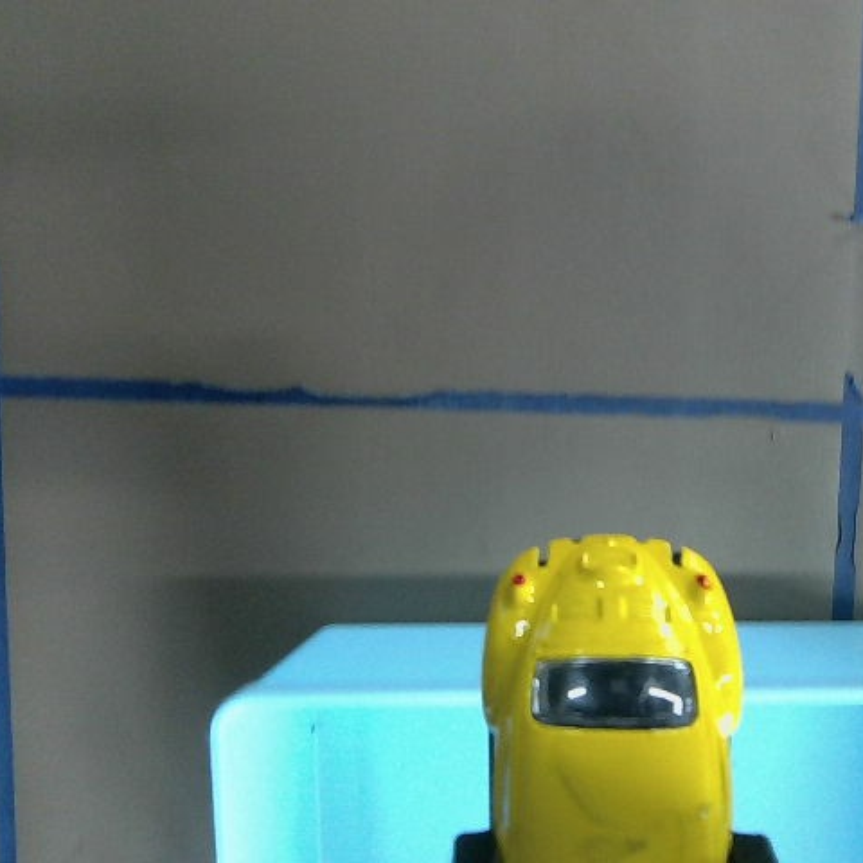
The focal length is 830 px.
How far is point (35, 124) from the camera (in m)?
0.365
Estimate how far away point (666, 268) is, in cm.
37.5
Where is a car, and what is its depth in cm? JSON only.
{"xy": [637, 727], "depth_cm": 13.0}
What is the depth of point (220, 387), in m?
0.377
